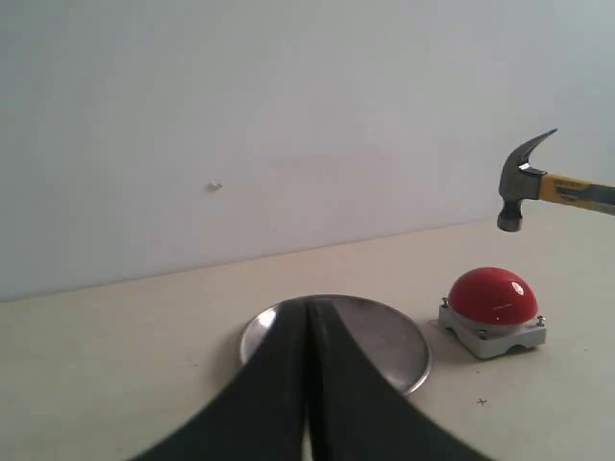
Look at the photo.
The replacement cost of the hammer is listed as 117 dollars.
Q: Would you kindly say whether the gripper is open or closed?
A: It looks closed.
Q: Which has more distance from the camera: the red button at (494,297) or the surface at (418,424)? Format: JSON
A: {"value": "red button at (494,297)"}
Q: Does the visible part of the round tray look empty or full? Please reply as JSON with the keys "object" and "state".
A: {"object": "round tray", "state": "empty"}
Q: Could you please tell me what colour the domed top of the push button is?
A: The domed top of the push button is red.
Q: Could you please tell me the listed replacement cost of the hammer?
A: 117 dollars
